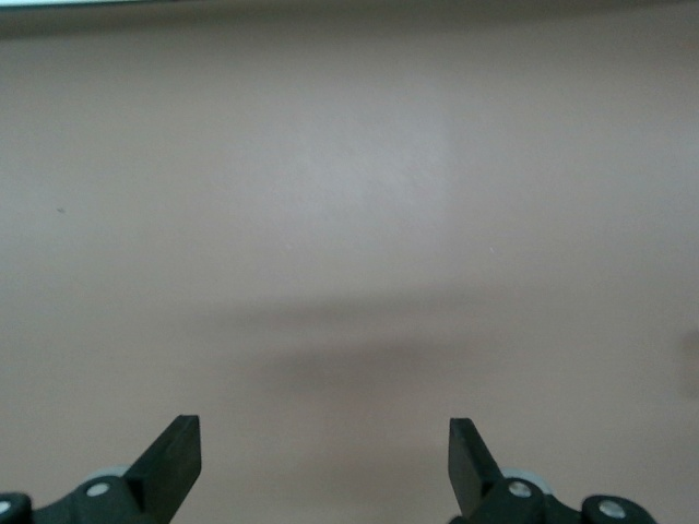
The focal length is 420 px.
(1) Would you say pixel (409,223) lies more than 0.2 metres from where the camera is? (Y/N)
Solution: Y
(2) How far is pixel (67,501) from where the picture was taken? [m]
Solution: It's roughly 0.100 metres from the lens.
(3) What's the camera's distance to pixel (36,78)? [m]
Solution: Depth: 0.552 metres.
(4) Please report the distance between the lens and pixel (296,167). [m]
Solution: I'd say 0.561 metres.
(5) what is distance of pixel (469,88) to the camera
[m]
Solution: 0.549 metres.
(6) At what distance from the camera does pixel (46,114) appear? [m]
Solution: 0.556 metres from the camera.
(7) Looking at this photo, what's the depth of pixel (623,273)? [m]
Solution: Roughly 0.571 metres from the viewpoint.
(8) Tell me how far it is between pixel (409,223) and pixel (296,167). [m]
Solution: approx 0.167 metres
